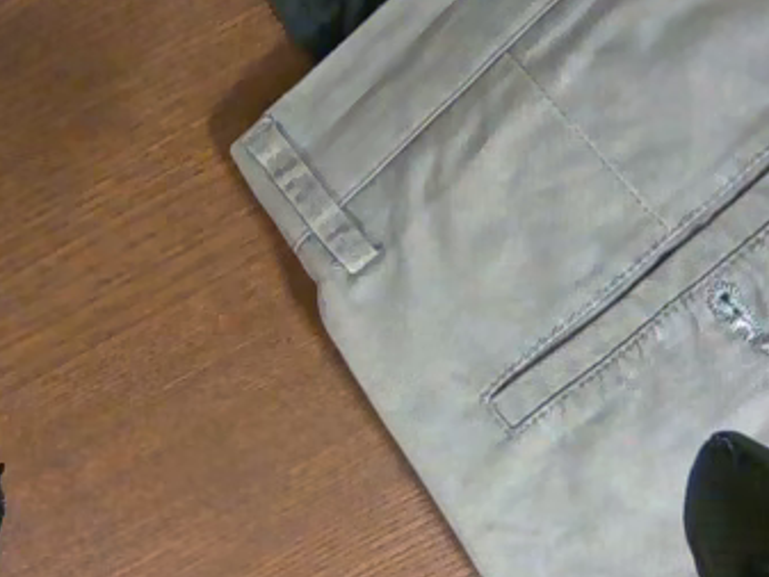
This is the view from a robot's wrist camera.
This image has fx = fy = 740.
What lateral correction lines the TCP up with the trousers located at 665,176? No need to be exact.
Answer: right 9 centimeters
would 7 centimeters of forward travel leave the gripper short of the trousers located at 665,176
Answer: yes
